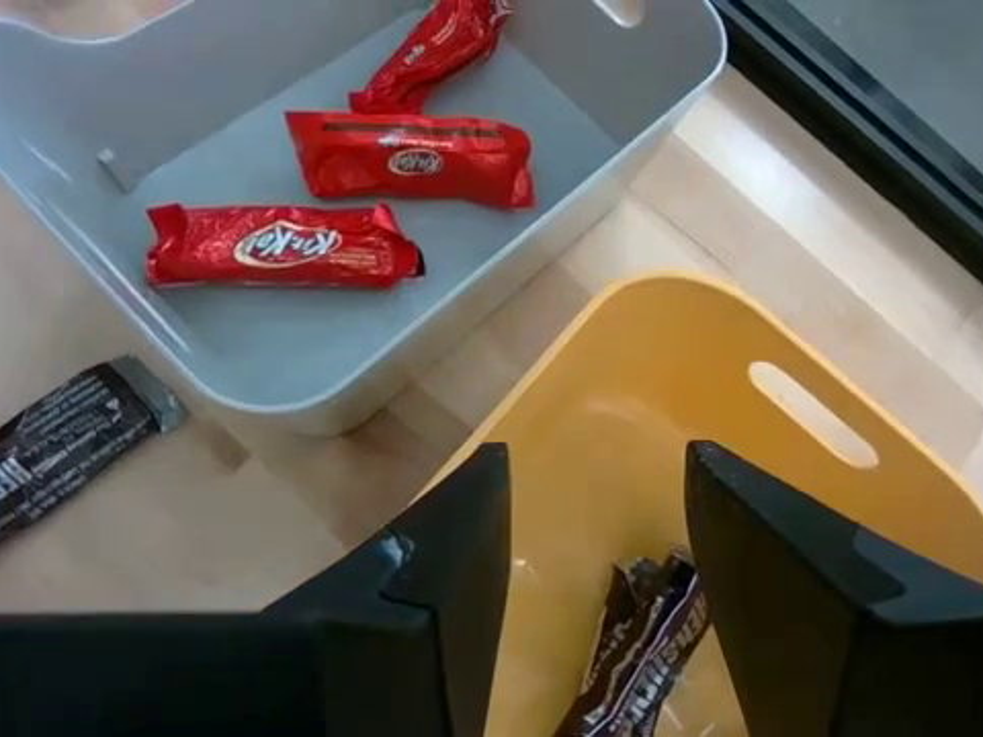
The dark brown bar lies to the gripper's right.
